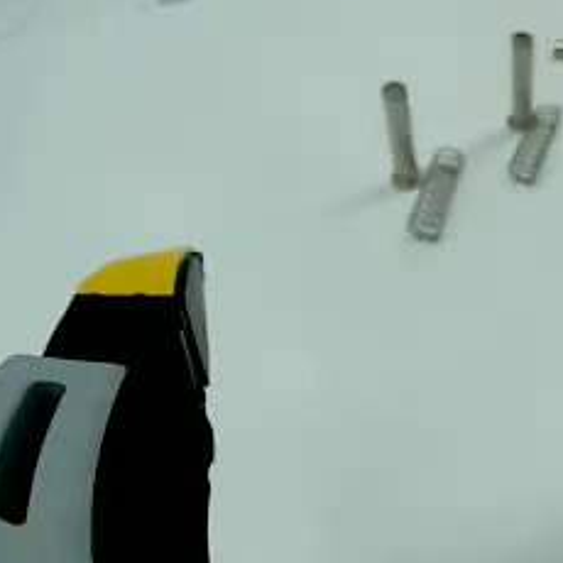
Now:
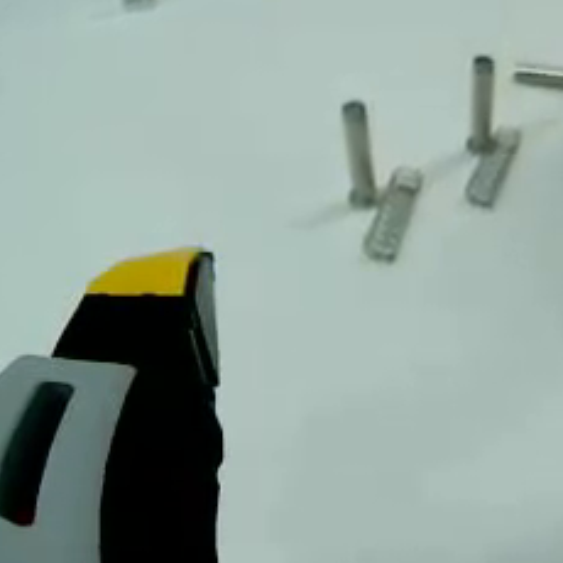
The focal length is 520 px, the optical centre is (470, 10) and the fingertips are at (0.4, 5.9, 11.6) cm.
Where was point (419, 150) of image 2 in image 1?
[460, 129]
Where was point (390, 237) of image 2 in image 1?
[433, 217]
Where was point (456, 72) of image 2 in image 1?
[496, 48]
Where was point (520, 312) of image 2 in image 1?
out of view
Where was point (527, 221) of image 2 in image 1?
out of view
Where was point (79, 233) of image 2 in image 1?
[111, 230]
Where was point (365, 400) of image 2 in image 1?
[408, 383]
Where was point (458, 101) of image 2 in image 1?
[499, 78]
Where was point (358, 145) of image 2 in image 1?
[399, 126]
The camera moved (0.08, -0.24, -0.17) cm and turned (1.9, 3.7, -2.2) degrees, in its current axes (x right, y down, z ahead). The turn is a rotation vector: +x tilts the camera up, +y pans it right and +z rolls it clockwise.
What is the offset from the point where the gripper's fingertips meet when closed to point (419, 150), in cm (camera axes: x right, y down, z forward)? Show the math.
Same point in image 1: (460, 129)
Lens distortion: small
With the camera's turn undone = (460, 129) rotated by (-1.9, -3.7, 2.2) degrees = (421, 147)
Parallax in y = 147 - 150 = -3 px, too small to triangulate
Depth: about 29.0 cm
Right of the camera: about -2.9 cm
Down from the camera: about 8.0 cm
Offset = (right, down, depth) - fingertips = (-2.9, 8.0, 29.0) - (0.4, 5.9, 11.6) = (-3.3, 2.1, 17.4) cm
Would the fingertips close on that exact spot? no
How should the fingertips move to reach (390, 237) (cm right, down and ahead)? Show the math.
Same point in image 1: (433, 217)
Lens distortion: too large to triangulate
Depth: about 22.6 cm
Right of the camera: about -3.8 cm
Down from the camera: about 10.7 cm
Offset = (right, down, depth) - fingertips = (-3.8, 10.7, 22.6) - (0.4, 5.9, 11.6) = (-4.2, 4.8, 11.0) cm
Would the fingertips close on that exact spot? no
